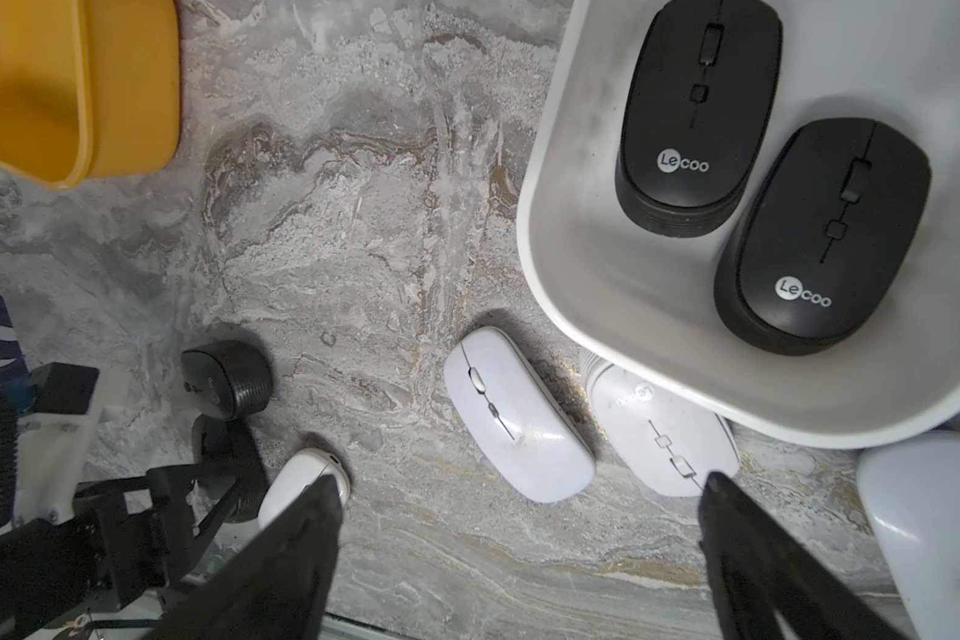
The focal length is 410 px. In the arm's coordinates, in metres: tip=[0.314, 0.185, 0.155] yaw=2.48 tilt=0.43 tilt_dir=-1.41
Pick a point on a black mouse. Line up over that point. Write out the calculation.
Black mouse: at (814, 255)
Where the gripper would land: (590, 357)
Offset right in the picture ≈ 0.086 m
Offset up in the picture ≈ 0.041 m
Picture right, in the arm's axes = (cos(yaw), sin(yaw)) = (cos(2.48), sin(2.48)) = (-0.789, 0.614)
Picture up, in the arm's axes = (-sin(yaw), cos(yaw)) = (-0.614, -0.789)
Move = offset right · picture right + offset up · picture up = 0.086 · (-0.789, 0.614) + 0.041 · (-0.614, -0.789) = (-0.093, 0.020) m
Target = tip + move = (0.314, 0.185) + (-0.093, 0.020) = (0.221, 0.205) m
Distance to move = √((-0.093)² + 0.020²) = 0.095 m
Already lined up (within 0.02 m)? 0.095 ≥ 0.02, so no
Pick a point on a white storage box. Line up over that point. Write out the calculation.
White storage box: at (957, 13)
Where the gripper would land: (590, 357)
Offset right in the picture ≈ 0.132 m
Offset up in the picture ≈ 0.132 m
Picture right, in the arm's axes = (cos(yaw), sin(yaw)) = (cos(2.48), sin(2.48)) = (-0.789, 0.614)
Picture up, in the arm's axes = (-sin(yaw), cos(yaw)) = (-0.614, -0.789)
Move = offset right · picture right + offset up · picture up = 0.132 · (-0.789, 0.614) + 0.132 · (-0.614, -0.789) = (-0.185, -0.023) m
Target = tip + move = (0.314, 0.185) + (-0.185, -0.023) = (0.129, 0.162) m
Distance to move = √((-0.185)² + (-0.023)²) = 0.186 m
Already lined up (within 0.02 m)? 0.186 ≥ 0.02, so no
